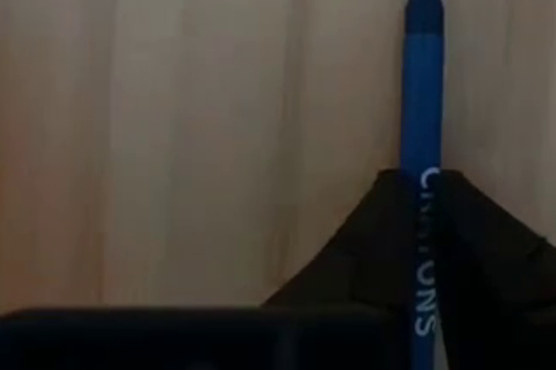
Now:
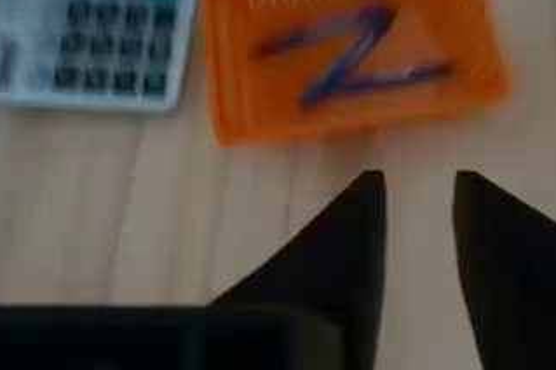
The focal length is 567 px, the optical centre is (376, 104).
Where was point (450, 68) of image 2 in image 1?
out of view
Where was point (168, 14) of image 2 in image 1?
out of view
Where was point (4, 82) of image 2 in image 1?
out of view
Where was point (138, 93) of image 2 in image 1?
out of view
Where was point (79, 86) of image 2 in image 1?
out of view
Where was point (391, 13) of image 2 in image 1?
out of view
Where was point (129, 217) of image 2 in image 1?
out of view
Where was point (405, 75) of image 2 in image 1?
out of view
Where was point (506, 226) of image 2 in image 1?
on the gripper
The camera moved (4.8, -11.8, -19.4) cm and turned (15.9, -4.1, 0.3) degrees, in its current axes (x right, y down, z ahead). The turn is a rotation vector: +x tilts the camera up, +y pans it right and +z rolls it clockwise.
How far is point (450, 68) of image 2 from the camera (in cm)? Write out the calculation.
Match in image 1: out of view, so can't triangulate
Estimated depth ≈ 34.4 cm
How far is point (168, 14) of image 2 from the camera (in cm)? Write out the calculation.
Match in image 1: out of view, so can't triangulate
Estimated depth ≈ 34.8 cm
